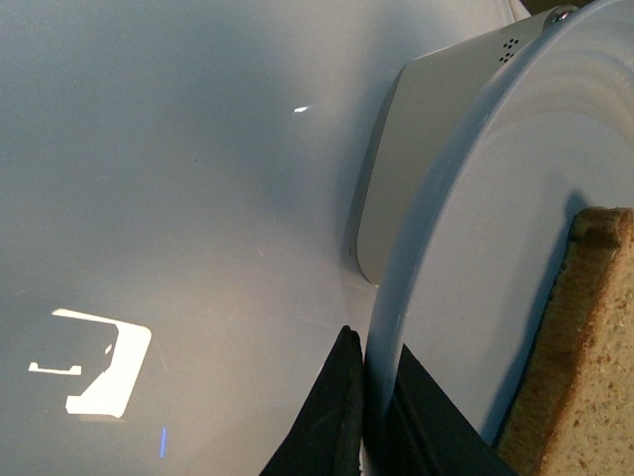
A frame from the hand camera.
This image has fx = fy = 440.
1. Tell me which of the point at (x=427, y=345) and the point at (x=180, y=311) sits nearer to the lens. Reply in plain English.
When the point at (x=427, y=345) and the point at (x=180, y=311) are compared by distance to the camera, the closer is the point at (x=427, y=345).
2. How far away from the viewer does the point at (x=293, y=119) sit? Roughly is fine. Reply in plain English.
Seen from the camera, the point at (x=293, y=119) lies at a depth of 40cm.
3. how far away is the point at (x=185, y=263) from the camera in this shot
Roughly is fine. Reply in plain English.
Looking through the camera, the point at (x=185, y=263) is about 35cm away.
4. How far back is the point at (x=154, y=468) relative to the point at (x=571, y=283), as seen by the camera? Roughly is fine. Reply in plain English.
The depth of the point at (x=154, y=468) exceeds that of the point at (x=571, y=283) by 19cm.
